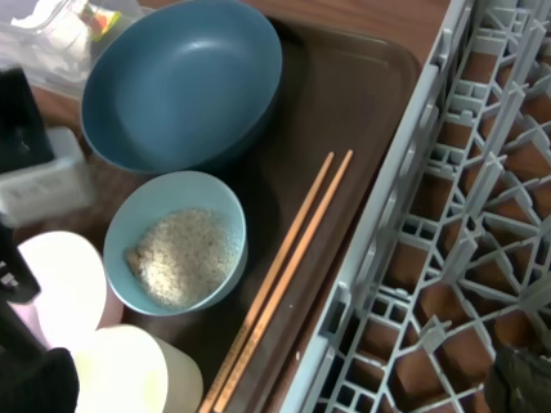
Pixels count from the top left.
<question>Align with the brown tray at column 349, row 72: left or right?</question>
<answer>right</answer>
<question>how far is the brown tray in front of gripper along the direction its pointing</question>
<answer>36 cm</answer>
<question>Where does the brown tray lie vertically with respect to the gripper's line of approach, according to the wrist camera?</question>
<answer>up by 4 cm</answer>
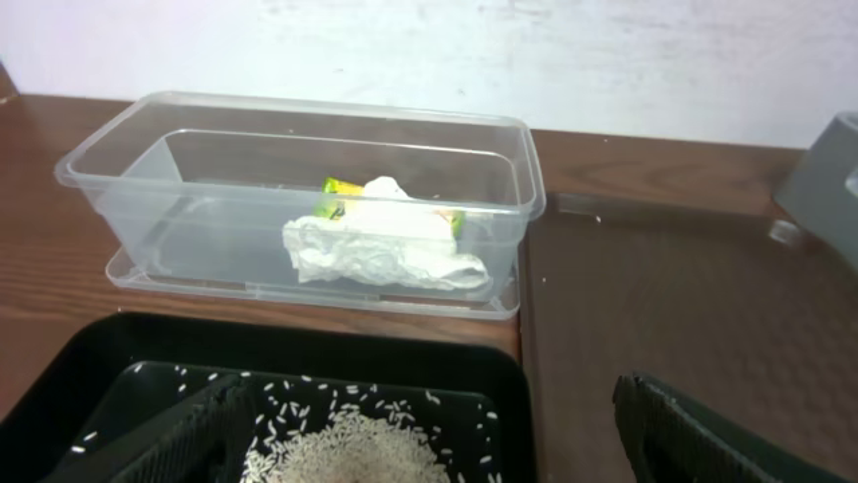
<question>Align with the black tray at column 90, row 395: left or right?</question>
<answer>left</answer>
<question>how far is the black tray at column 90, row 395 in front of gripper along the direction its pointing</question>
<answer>12 cm</answer>
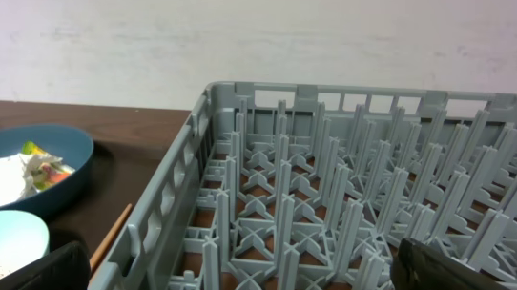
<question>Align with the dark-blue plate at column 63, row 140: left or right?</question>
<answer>left</answer>
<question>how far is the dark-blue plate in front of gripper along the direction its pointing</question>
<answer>34 cm</answer>
